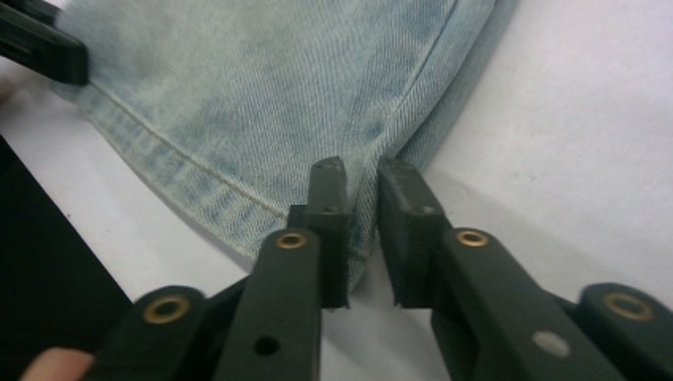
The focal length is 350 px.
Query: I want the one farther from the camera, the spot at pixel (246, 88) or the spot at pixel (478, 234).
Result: I think the spot at pixel (246, 88).
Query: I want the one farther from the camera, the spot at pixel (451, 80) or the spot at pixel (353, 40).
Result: I think the spot at pixel (353, 40).
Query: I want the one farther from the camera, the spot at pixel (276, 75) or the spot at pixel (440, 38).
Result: I think the spot at pixel (276, 75).
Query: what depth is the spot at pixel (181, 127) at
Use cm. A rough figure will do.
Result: Depth: 16cm.
